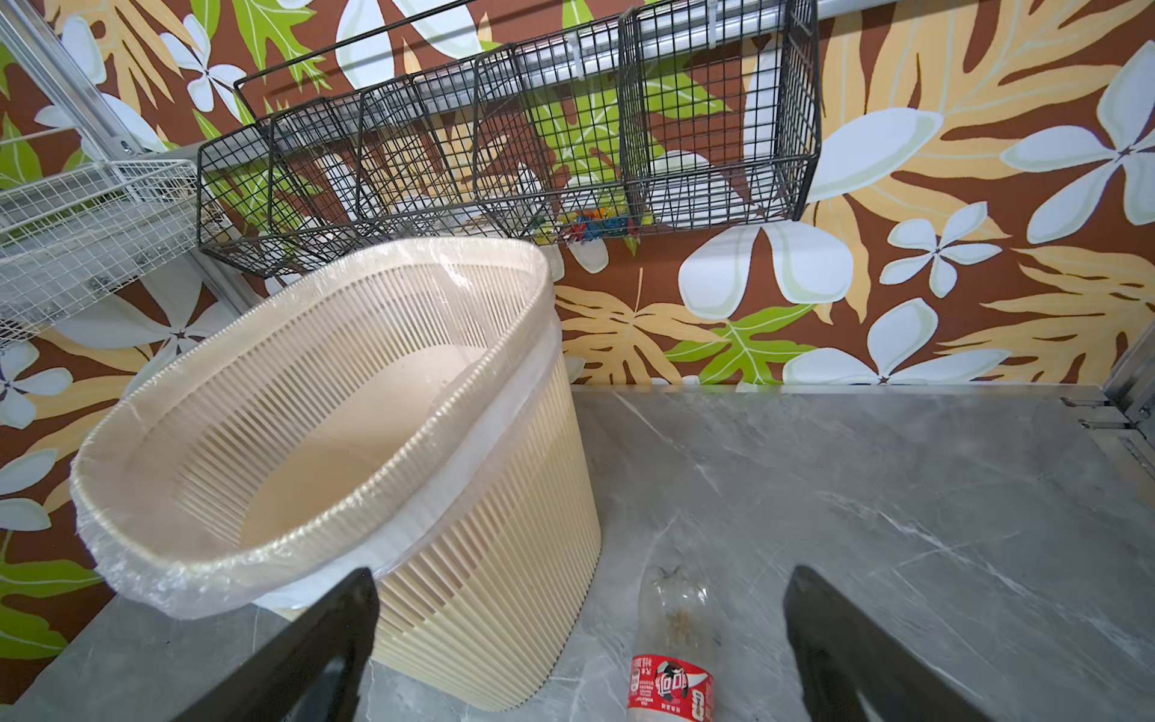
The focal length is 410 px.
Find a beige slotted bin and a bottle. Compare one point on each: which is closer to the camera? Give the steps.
Beige slotted bin: at (363, 429), depth ≈ 38.1 cm
Bottle: at (671, 670), depth ≈ 29.0 cm
Compare the depths: 29.0 < 38.1
Closer: bottle
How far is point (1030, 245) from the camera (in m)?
0.388
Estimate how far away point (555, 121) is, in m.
0.422
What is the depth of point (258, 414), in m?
0.321
